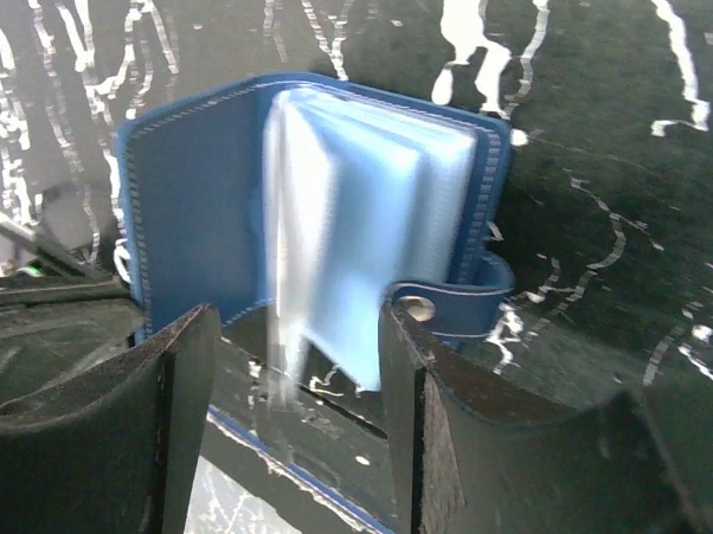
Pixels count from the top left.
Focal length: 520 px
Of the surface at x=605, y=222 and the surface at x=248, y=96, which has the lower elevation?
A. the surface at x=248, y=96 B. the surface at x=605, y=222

B.

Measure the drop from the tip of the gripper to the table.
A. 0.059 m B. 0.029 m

A.

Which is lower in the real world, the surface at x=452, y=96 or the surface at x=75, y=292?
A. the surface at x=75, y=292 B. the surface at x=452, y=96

B.

